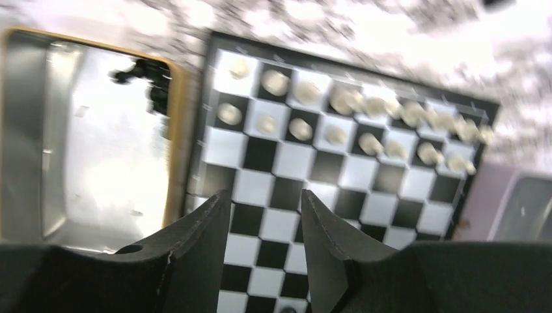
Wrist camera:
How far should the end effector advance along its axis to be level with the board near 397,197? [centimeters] 6.7 centimeters
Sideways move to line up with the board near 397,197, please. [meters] right by 0.125 meters
